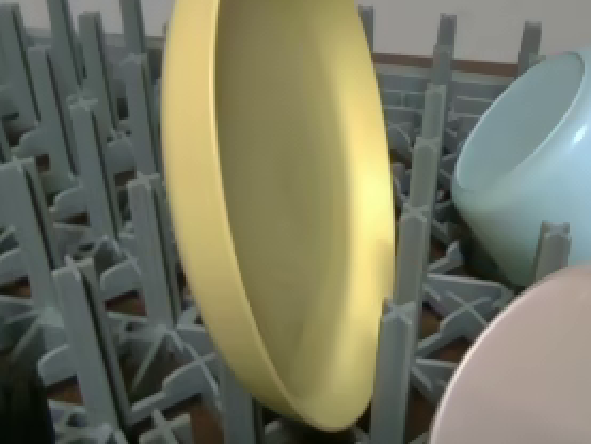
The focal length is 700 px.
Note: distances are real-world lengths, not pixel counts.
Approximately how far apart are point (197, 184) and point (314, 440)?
5.88 inches

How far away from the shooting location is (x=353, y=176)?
32.0 cm

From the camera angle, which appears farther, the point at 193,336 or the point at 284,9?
the point at 193,336

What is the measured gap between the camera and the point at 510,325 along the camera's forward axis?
207 mm

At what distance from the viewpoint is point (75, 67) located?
0.493 m

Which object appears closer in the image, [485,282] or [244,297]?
[244,297]

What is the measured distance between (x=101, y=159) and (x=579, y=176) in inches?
9.04

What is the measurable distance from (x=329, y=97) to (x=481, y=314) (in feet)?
0.397

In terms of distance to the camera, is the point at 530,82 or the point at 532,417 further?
the point at 530,82

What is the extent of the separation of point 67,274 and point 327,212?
110mm

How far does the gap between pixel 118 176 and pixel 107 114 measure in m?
0.054

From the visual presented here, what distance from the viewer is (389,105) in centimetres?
48.2

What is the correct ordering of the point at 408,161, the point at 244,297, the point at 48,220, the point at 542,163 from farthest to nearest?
the point at 408,161
the point at 48,220
the point at 542,163
the point at 244,297

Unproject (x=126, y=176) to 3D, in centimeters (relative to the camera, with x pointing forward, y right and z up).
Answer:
(43.2, -10.0, 2.9)

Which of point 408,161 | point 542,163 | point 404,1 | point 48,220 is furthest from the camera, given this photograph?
point 404,1

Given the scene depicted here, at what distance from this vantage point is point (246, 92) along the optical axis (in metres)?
0.245

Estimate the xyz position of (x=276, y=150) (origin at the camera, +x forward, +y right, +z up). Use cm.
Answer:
(26.3, -0.6, 2.7)

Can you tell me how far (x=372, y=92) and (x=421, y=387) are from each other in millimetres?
137

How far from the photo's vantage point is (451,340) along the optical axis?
0.310 m

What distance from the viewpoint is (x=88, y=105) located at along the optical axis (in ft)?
1.127

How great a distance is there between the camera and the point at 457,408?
0.206 meters

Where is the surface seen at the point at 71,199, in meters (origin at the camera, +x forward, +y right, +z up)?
(0.399, -0.122, 0.013)

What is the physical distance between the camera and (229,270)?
174mm
